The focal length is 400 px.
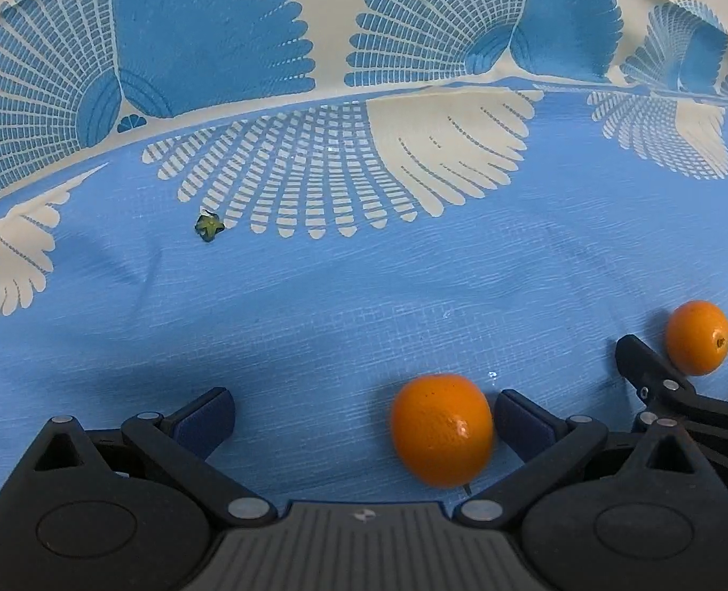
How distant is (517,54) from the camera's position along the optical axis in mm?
268

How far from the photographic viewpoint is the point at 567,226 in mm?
194

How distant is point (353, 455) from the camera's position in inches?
5.37

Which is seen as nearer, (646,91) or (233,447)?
(233,447)

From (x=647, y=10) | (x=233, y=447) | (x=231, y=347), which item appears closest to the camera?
(x=233, y=447)

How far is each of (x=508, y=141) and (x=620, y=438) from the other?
199 mm

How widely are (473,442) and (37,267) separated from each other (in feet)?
0.786

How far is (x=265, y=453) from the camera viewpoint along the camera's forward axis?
5.36 inches

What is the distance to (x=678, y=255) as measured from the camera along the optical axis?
18.6 cm

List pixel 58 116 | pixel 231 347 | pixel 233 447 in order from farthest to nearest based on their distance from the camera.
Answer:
pixel 58 116, pixel 231 347, pixel 233 447

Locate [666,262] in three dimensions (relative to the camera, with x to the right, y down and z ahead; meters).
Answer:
(0.177, -0.019, 0.183)

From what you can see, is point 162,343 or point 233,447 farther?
point 162,343

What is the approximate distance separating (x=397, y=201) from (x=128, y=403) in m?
0.160

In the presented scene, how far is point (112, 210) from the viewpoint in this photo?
185mm

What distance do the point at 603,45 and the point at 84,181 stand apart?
1.437 ft

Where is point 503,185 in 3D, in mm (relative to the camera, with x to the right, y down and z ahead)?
(78, -62, 207)

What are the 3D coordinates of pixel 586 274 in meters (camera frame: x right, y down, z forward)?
(0.112, -0.010, 0.178)

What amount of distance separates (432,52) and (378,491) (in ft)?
0.932

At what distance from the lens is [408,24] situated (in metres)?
0.234

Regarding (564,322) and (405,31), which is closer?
(564,322)

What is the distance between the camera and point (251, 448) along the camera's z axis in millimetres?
137

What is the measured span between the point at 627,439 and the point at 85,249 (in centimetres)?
24.6

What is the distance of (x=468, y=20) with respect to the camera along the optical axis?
0.781 feet
